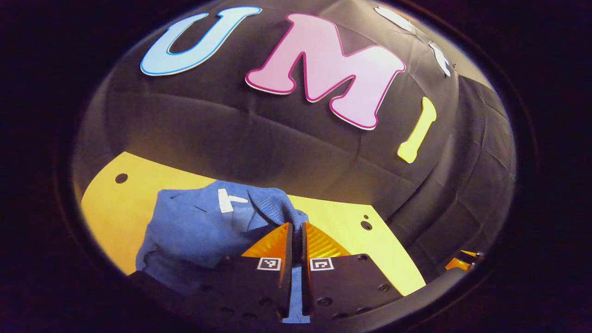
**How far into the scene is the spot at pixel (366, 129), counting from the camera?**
0.357 meters.

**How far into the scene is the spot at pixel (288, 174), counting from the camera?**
0.435 meters.

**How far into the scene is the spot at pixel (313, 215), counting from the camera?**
0.447 meters.

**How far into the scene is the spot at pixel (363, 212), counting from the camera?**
0.570 meters.

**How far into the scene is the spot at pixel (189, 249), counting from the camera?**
0.181 meters.

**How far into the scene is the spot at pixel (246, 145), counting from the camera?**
0.363 meters.

